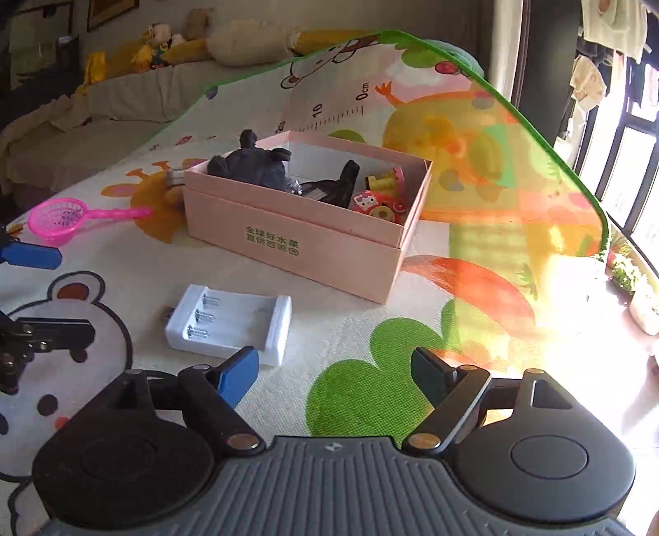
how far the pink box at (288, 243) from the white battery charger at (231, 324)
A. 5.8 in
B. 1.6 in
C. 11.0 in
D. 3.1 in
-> D
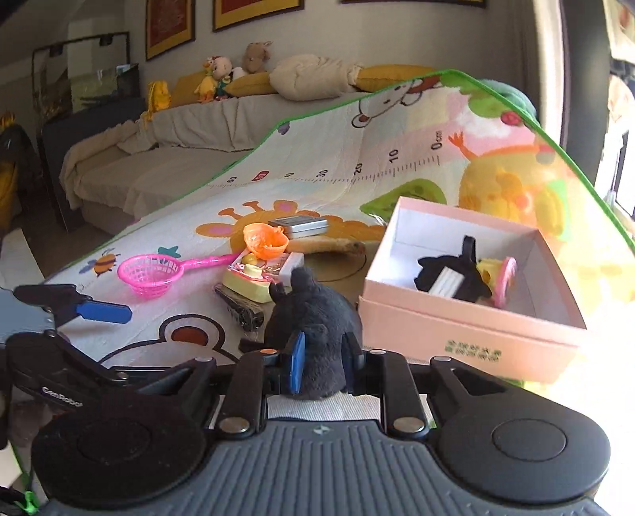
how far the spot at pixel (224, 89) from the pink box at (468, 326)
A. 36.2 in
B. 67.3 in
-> B
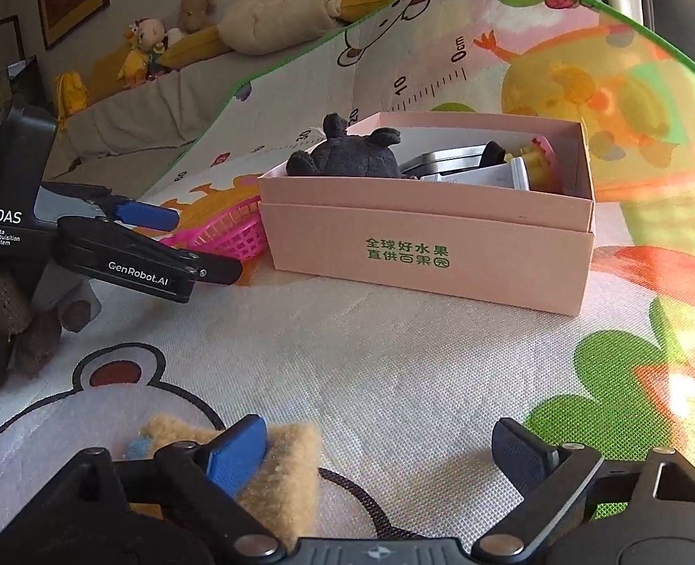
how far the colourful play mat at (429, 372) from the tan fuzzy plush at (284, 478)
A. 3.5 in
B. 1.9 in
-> A
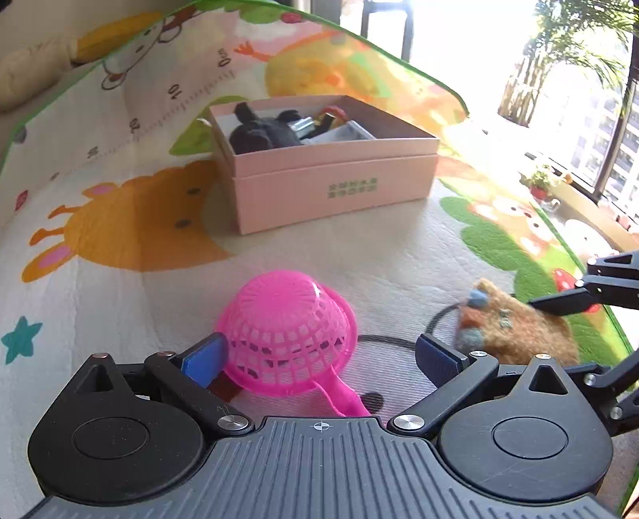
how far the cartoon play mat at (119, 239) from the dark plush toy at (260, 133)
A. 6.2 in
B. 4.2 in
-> A
